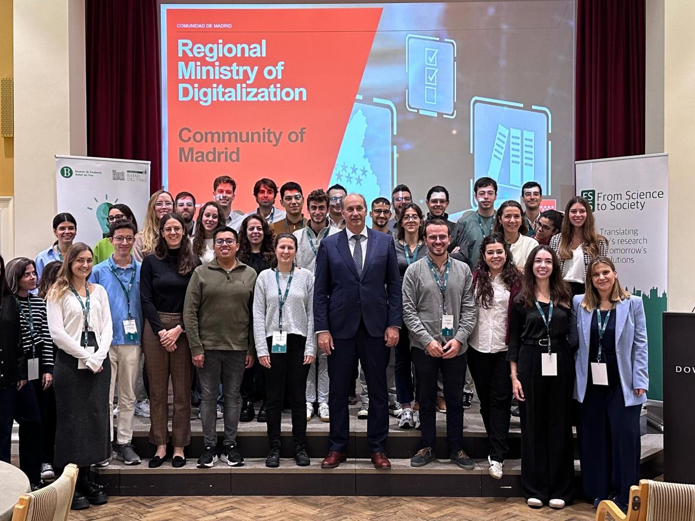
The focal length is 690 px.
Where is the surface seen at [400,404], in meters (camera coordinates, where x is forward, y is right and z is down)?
(4.98, 0.39, 1.04)

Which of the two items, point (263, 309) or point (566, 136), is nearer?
point (263, 309)

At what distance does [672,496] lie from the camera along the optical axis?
218 cm

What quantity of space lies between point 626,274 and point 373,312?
2.56 m

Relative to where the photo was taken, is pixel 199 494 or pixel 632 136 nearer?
pixel 199 494

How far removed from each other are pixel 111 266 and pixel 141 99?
3146 millimetres

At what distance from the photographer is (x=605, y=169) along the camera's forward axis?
5882 mm

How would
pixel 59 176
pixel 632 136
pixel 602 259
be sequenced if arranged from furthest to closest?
pixel 632 136 > pixel 59 176 > pixel 602 259

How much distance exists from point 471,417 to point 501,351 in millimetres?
980

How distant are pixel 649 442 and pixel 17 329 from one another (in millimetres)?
4385

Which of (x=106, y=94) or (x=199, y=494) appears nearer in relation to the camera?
(x=199, y=494)

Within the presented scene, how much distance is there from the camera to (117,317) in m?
4.55

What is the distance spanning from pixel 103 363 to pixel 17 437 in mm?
1903

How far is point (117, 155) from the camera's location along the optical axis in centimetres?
722

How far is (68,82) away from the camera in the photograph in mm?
6422

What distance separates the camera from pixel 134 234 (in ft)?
15.3

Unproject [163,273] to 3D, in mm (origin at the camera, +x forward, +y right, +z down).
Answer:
(4517, -1216, 84)

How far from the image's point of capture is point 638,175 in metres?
5.69

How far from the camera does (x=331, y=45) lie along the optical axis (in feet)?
23.6

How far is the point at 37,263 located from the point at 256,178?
2.64 m

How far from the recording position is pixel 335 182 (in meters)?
7.14

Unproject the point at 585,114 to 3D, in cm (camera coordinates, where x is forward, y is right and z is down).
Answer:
(717, 247, -152)

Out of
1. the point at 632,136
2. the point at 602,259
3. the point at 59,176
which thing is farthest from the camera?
the point at 632,136
